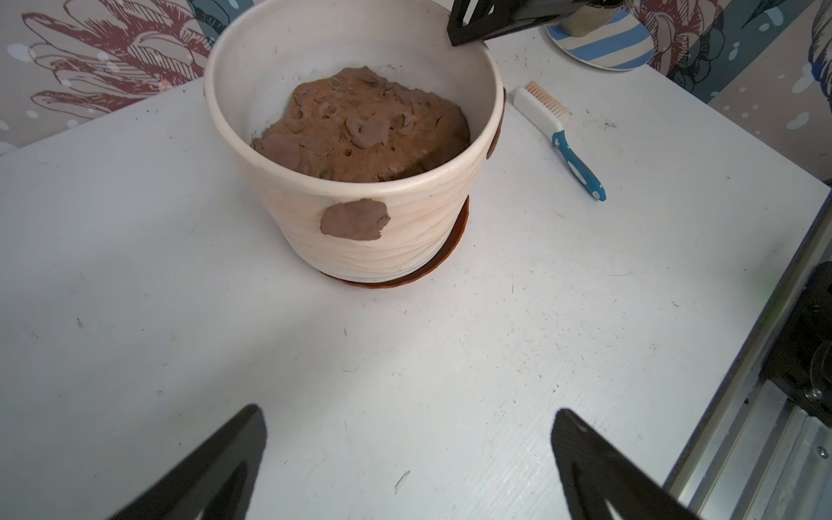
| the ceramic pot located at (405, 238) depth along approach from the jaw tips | 0.13 m |
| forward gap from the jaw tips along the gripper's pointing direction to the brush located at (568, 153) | 0.35 m |
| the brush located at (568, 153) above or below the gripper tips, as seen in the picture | above |
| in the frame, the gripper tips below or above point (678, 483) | above |
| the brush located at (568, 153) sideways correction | right: 0.22 m |
